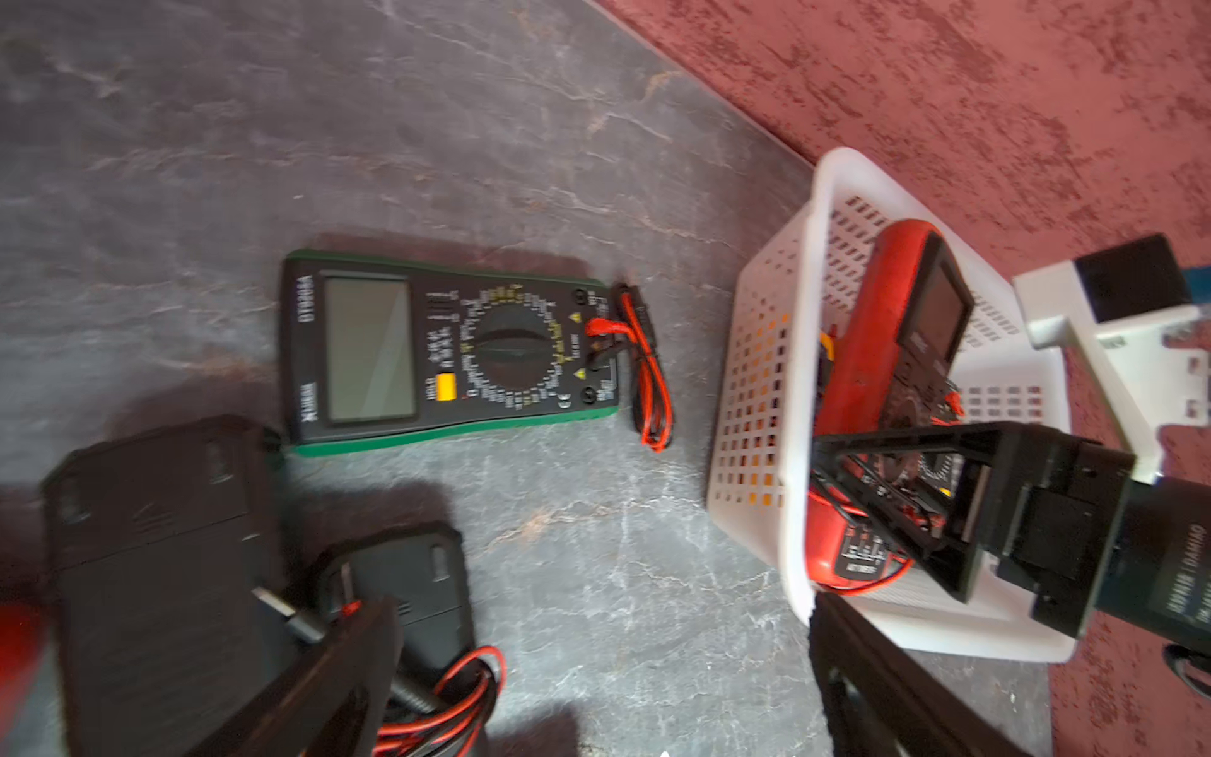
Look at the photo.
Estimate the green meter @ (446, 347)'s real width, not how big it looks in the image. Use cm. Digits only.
7.8
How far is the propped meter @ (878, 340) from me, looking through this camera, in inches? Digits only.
8.7
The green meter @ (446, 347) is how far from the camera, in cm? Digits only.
21.3
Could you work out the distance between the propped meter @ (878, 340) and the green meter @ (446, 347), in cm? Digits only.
22.2
